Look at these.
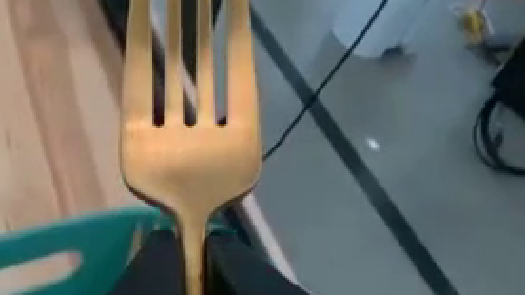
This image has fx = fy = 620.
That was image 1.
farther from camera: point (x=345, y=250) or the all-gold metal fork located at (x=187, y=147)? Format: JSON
{"estimate": "point (x=345, y=250)"}

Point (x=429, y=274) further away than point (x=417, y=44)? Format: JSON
{"estimate": false}

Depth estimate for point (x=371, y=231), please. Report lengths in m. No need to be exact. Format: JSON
{"estimate_m": 1.6}

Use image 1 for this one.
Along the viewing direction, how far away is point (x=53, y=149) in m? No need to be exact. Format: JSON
{"estimate_m": 0.3}

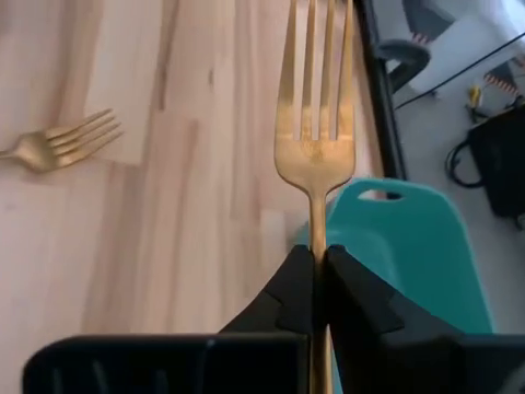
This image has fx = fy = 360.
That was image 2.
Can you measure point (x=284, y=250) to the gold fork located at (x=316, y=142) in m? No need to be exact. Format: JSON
{"estimate_m": 0.2}

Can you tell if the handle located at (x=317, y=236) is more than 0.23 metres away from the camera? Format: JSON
{"estimate": false}

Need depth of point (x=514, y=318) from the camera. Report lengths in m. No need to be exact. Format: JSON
{"estimate_m": 1.7}

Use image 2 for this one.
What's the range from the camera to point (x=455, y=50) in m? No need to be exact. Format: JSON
{"estimate_m": 1.8}

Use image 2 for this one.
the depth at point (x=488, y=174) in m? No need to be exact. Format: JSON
{"estimate_m": 2.0}

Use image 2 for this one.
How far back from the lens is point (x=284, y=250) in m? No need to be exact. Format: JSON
{"estimate_m": 0.3}

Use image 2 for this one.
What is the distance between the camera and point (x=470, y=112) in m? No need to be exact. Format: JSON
{"estimate_m": 2.3}

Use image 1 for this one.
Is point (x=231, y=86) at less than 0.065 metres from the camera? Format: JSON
{"estimate": false}

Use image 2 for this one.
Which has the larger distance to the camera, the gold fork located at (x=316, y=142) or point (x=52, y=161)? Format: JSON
{"estimate": "point (x=52, y=161)"}

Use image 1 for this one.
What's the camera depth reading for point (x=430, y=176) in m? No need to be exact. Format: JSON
{"estimate_m": 1.8}

